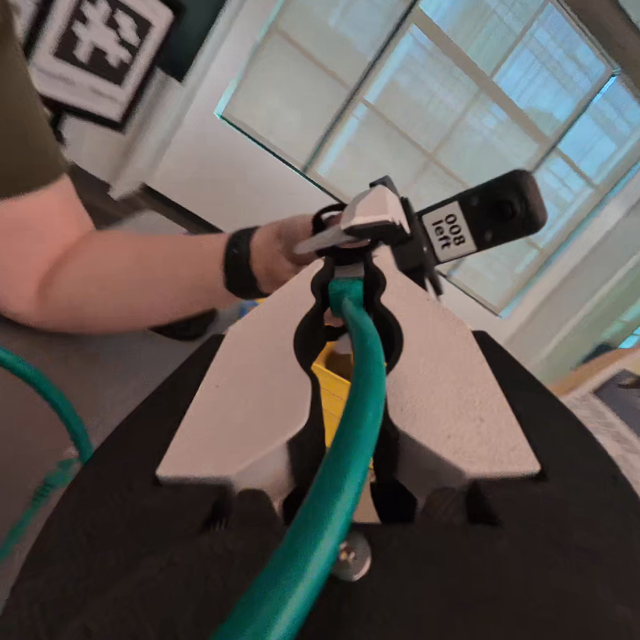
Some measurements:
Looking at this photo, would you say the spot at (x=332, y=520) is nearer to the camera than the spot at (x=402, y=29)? Yes
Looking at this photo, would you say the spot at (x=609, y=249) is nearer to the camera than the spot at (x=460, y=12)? No
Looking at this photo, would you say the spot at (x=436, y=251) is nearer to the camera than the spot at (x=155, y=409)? No
